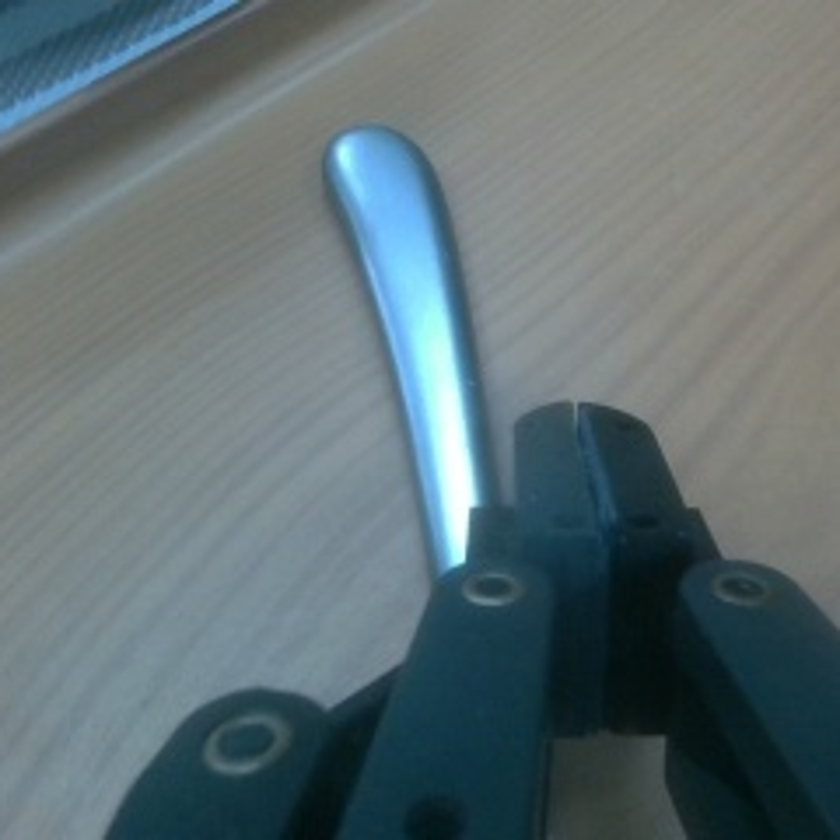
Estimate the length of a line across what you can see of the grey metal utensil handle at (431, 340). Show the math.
Physical size ≈ 1.3 cm
Edges: (389, 353), (469, 330)
Size in pixels = √((469 − 389)² + (353 − 330)²) = 83 px
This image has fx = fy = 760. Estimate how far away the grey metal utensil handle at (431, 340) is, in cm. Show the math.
Distance = focal length × physical size / size in pixels = 760 × 1.3 / 83 = 11.9 cm
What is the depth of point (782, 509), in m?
0.118
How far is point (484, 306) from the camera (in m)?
0.127
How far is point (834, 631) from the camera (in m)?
0.065
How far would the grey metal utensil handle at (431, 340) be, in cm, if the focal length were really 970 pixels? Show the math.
Distance = focal length × physical size / size in pixels = 970 × 1.3 / 83 = 15.2 cm
